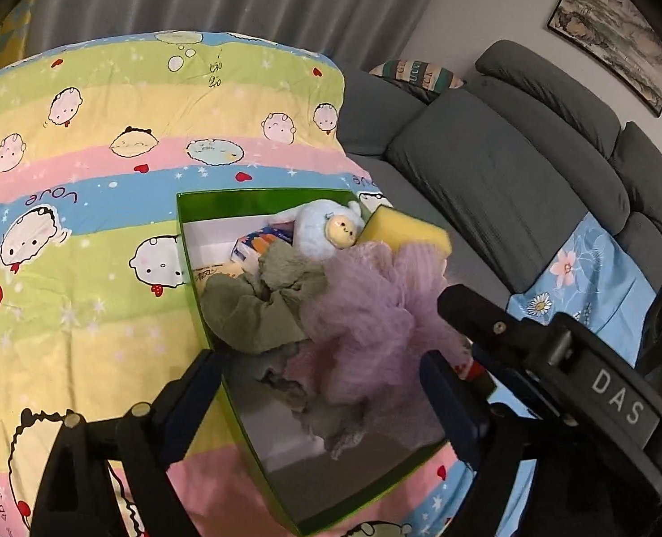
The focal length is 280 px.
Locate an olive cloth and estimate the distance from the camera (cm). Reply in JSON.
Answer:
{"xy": [256, 308], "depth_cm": 14.6}

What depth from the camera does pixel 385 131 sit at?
735mm

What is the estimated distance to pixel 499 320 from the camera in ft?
0.299

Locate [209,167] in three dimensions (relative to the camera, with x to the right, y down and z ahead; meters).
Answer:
(-0.180, -0.154, 0.366)

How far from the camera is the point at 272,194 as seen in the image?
0.269m

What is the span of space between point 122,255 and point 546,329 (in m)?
0.324

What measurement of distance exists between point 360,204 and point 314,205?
8.7 cm

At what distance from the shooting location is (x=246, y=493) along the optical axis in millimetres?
138

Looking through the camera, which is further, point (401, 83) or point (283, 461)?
point (401, 83)

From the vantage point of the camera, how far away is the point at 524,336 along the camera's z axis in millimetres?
71

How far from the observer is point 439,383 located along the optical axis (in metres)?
0.085

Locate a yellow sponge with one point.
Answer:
(408,236)

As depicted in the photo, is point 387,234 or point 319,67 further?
point 319,67

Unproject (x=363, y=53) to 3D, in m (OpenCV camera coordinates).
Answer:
(0.151, -0.964, 0.951)

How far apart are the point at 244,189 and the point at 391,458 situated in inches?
11.00

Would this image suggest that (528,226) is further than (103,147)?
Yes

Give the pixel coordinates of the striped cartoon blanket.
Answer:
(76, 236)

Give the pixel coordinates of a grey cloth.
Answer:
[341,425]

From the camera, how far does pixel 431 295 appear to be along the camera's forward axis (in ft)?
0.453

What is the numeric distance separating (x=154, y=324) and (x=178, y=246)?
8.4 cm

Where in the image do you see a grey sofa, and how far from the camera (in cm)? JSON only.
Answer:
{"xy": [502, 165], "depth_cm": 57.0}

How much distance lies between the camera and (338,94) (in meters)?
0.566

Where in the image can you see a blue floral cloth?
(592, 281)
